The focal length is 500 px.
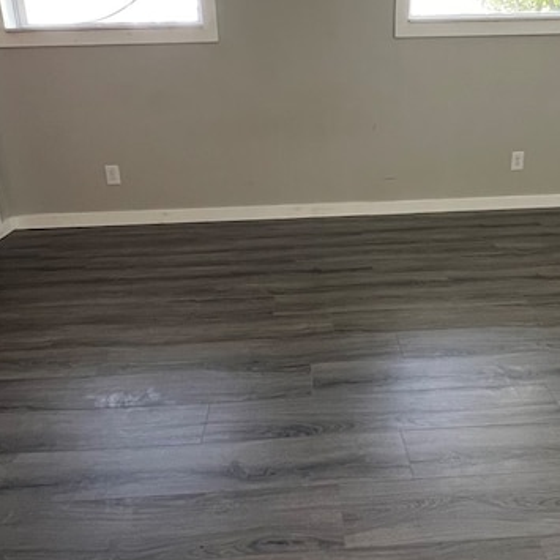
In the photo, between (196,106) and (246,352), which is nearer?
(246,352)

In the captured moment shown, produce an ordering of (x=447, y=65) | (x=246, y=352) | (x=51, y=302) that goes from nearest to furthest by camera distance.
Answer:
(x=246, y=352)
(x=51, y=302)
(x=447, y=65)

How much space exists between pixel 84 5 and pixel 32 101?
73 cm

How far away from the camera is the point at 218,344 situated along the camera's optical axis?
7.42 feet

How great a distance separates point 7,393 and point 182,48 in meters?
2.31

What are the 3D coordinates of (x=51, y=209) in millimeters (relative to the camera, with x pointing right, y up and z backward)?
(-1636, 542, -3749)

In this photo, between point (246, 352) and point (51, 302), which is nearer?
point (246, 352)

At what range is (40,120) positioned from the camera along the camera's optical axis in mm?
3469

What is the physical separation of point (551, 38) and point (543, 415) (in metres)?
2.69

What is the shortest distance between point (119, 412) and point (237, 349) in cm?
52

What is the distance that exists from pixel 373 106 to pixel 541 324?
1901mm

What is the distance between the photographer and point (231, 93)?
3.36 meters

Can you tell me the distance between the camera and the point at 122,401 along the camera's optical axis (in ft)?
6.49

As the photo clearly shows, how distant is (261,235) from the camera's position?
3.41 m

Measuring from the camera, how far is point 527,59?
3179 millimetres

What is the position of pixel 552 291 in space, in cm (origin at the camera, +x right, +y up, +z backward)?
(139, -5, -248)

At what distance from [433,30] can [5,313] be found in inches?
119

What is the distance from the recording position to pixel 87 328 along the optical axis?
8.10 ft

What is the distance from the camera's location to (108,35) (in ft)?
10.5

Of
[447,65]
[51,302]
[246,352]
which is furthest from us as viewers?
[447,65]

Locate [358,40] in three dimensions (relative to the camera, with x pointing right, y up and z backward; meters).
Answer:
(0.53, 1.63, -3.18)

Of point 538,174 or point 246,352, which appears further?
point 538,174

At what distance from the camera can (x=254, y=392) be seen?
1.96 metres
